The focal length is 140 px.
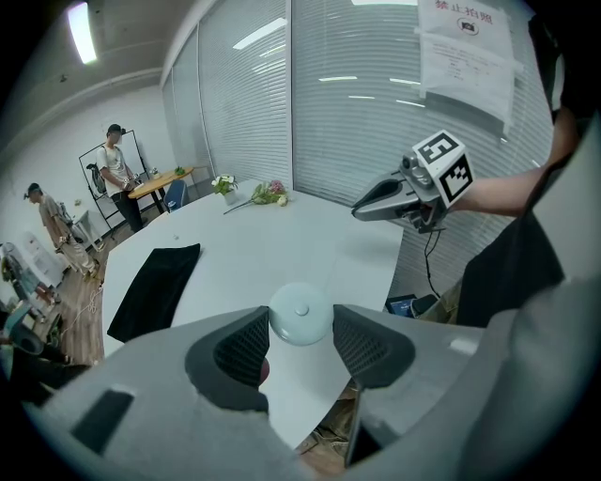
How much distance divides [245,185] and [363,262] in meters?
0.844

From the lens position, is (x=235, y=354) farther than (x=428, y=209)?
No

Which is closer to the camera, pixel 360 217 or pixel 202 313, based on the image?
pixel 360 217

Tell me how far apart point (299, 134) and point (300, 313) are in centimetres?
75.6

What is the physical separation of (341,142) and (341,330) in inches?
25.67

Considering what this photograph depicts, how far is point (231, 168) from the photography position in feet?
3.604

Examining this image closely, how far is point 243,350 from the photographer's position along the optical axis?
0.236 feet

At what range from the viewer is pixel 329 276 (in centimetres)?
35.1

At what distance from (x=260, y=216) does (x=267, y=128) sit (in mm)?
544

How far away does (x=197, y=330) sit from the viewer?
59mm

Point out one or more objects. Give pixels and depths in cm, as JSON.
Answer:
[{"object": "round tape measure", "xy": [301, 313], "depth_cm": 11.0}]

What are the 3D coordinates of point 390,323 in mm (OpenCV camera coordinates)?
(51, 50, 66)

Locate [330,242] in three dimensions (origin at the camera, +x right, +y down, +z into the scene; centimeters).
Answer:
(9.3, 1.9, 44.8)

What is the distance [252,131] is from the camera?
0.754 m

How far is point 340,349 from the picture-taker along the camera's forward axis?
0.096 meters

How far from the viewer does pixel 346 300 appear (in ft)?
0.986

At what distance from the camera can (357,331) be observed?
7.5 cm
